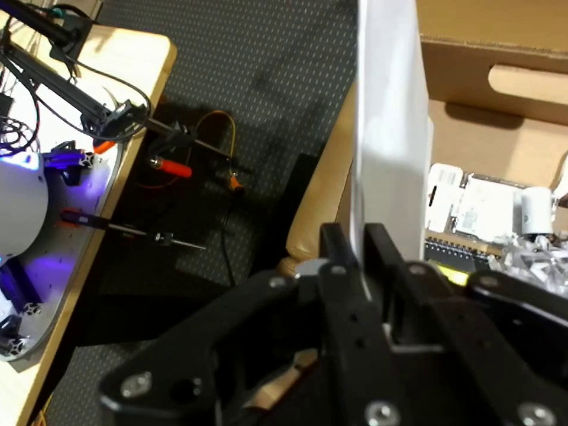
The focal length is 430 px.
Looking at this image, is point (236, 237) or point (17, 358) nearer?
point (17, 358)

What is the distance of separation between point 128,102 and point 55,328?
1.149ft

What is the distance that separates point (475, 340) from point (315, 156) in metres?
1.28

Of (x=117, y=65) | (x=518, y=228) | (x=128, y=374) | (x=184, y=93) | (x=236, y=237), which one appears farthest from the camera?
(x=184, y=93)

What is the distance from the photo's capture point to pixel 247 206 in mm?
1427

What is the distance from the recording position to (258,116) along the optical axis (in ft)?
4.86

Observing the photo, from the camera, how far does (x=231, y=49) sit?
159.6 centimetres

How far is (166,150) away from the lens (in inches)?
28.36

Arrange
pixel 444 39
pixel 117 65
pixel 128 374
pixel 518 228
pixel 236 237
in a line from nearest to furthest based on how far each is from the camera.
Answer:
pixel 128 374
pixel 444 39
pixel 518 228
pixel 117 65
pixel 236 237

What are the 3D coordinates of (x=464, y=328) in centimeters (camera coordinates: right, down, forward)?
(3.9, 2.5, 9.6)

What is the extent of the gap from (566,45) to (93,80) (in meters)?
0.65

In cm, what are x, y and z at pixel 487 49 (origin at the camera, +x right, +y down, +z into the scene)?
(20.3, -16.3, 43.5)

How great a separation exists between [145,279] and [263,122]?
0.70 metres

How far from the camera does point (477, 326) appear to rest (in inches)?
3.78

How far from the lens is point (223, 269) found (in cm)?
141.9

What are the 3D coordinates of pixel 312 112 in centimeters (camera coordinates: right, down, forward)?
(9.2, -32.3, 139.2)

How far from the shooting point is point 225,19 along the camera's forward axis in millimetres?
1636

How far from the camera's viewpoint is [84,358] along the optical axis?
64.50 inches

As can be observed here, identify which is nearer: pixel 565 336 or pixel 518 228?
pixel 565 336

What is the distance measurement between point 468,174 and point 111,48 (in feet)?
1.97

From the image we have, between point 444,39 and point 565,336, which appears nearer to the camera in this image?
point 565,336

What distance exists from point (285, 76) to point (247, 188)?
0.40 metres

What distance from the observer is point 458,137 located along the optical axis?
671 mm
